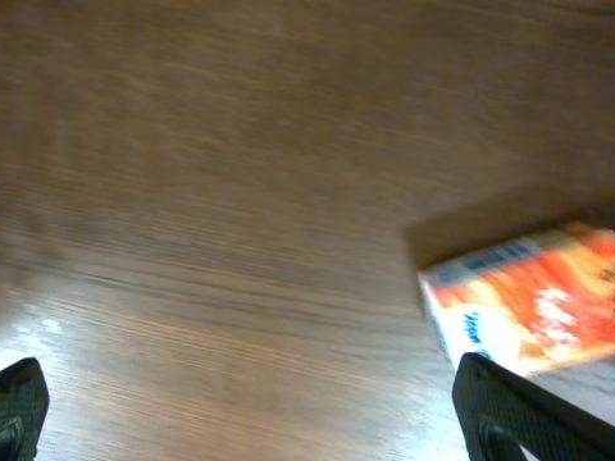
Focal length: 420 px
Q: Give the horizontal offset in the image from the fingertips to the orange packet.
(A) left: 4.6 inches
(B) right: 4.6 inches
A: (B) right: 4.6 inches
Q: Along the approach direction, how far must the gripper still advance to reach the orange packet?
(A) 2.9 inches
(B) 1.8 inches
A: (A) 2.9 inches
